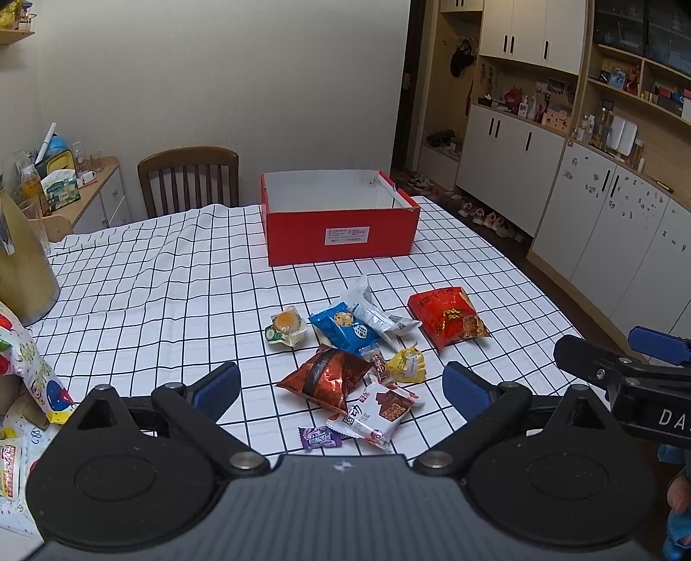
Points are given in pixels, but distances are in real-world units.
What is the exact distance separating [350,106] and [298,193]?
854 mm

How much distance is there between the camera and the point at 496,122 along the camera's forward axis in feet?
6.914

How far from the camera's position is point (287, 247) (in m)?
0.556

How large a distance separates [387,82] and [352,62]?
0.659 feet

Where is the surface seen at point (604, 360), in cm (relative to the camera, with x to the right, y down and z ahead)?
(12.0, 3.3, 10.9)

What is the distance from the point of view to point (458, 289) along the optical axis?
45.8 cm

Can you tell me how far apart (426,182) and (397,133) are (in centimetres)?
64.7

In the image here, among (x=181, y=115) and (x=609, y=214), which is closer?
(x=181, y=115)

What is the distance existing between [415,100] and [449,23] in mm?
975

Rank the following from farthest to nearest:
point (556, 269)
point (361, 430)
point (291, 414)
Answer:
point (556, 269) → point (291, 414) → point (361, 430)

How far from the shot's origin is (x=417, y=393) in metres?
0.386

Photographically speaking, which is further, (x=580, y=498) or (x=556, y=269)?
(x=556, y=269)

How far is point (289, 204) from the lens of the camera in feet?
2.359

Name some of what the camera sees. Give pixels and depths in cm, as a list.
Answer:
- thin bar (378, 361): 39.3 cm
- checked cloth (173, 285): 50.9 cm
- blue pack (346, 330): 41.6 cm

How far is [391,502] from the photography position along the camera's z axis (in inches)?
1.88

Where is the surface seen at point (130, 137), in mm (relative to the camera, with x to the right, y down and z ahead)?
(-863, -615, 1006)

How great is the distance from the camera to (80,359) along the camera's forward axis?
1.173ft

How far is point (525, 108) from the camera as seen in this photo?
2079mm
